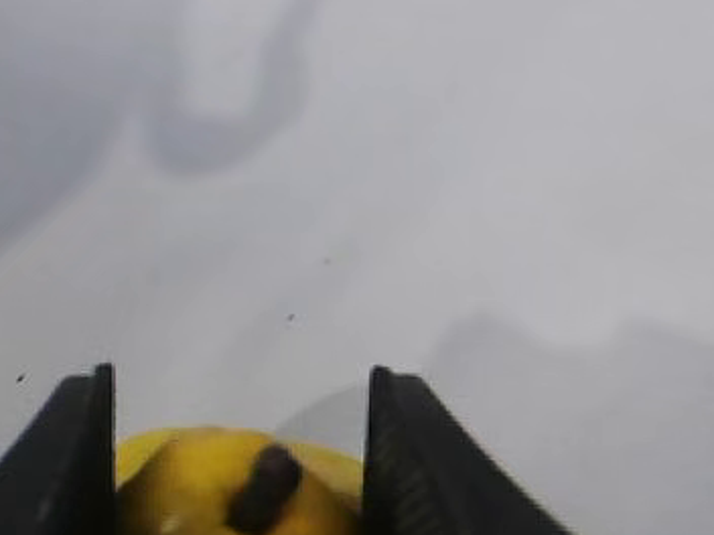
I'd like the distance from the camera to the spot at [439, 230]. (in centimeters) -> about 23.5 cm
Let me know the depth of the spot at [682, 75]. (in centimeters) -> about 25.2 cm
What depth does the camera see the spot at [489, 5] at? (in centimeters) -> about 28.4 cm
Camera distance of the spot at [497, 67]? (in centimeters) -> about 26.7 cm
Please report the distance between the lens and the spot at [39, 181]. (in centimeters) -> about 26.1 cm
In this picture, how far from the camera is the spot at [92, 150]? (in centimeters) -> about 26.7 cm
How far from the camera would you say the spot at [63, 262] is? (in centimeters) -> about 24.0 cm
